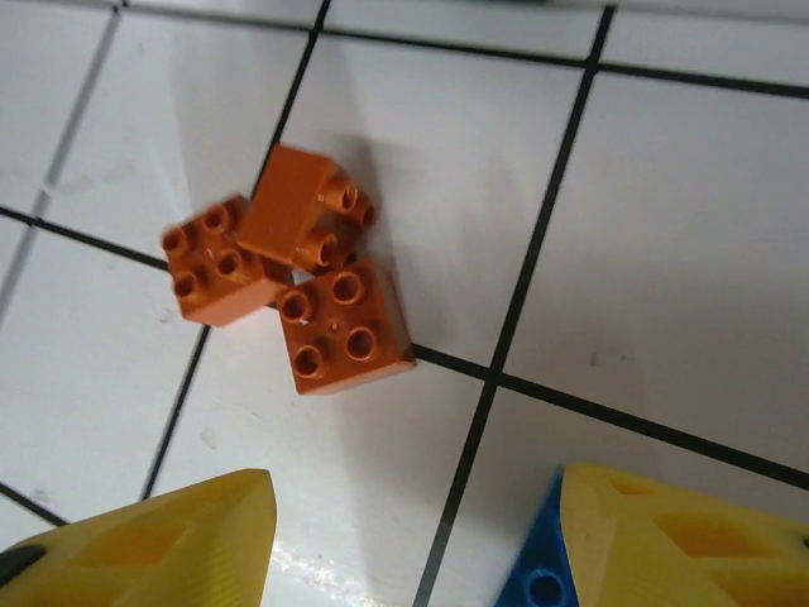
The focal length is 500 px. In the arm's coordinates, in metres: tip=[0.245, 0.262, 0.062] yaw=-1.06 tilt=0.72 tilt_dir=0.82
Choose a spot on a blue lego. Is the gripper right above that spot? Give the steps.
Blue lego: at (537, 576)
Going straight down, the gripper lands at: (464, 466)
Gap right in the picture ≈ 0.020 m
Gap up in the picture ≈ -0.022 m
Picture right, in the arm's axes = (cos(yaw), sin(yaw)) = (cos(-1.06), sin(-1.06)) = (0.489, -0.872)
Picture up, in the arm's axes = (-sin(yaw), cos(yaw)) = (0.872, 0.489)
Move = gap right * picture right + gap up * picture up = 0.020 * (0.489, -0.872) + (-0.022) * (0.872, 0.489) = (-0.009, -0.028) m
Target = tip + move = (0.245, 0.262) + (-0.009, -0.028) = (0.236, 0.234) m
Length of the move = sqrt((-0.009)^2 + (-0.028)^2) = 0.029 m
Lined up (within 0.02 m)? 0.029 >= 0.02, so no
